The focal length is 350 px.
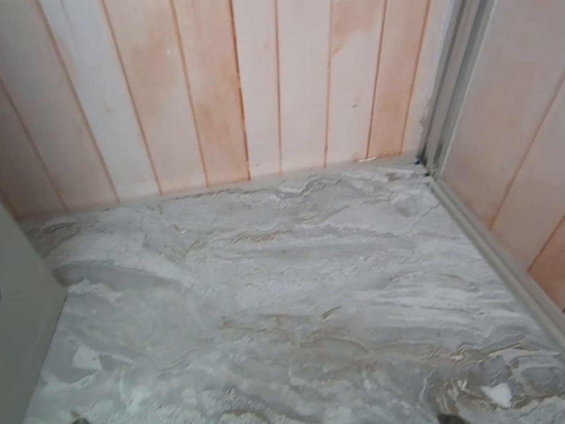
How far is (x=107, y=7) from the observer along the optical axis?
15.18 inches

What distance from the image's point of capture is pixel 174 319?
1.113ft

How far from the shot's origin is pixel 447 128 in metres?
0.516

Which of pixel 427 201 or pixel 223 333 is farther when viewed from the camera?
pixel 427 201

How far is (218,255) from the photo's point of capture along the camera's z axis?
40.1 centimetres

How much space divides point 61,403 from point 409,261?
36.0cm

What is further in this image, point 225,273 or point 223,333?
point 225,273

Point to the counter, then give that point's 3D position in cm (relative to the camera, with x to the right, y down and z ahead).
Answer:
(267, 327), at (-1.6, 10.6, 33.0)

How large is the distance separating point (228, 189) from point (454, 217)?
29.6 centimetres

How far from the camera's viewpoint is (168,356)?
310 millimetres

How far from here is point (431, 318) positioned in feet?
1.093

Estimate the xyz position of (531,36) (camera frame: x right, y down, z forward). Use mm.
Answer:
(256, -168, 389)

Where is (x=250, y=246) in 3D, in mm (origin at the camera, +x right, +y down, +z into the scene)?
(-41, 39, 410)

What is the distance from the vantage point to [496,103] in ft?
1.449

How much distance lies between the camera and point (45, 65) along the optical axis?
0.403 metres

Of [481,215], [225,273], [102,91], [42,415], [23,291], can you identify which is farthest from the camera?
[481,215]

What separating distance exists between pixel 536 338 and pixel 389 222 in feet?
0.580

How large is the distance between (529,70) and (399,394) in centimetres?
34.4
